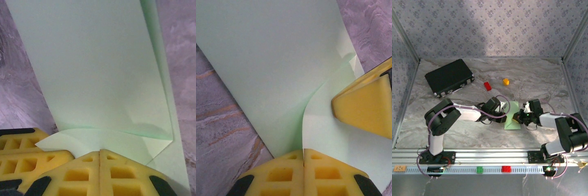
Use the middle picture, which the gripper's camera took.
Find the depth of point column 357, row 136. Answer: roughly 4.9 in
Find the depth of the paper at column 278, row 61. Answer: roughly 3.5 in
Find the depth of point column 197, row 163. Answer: roughly 2.7 in
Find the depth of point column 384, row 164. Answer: roughly 5.6 in
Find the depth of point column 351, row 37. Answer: roughly 4.9 in
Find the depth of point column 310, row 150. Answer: roughly 3.4 in
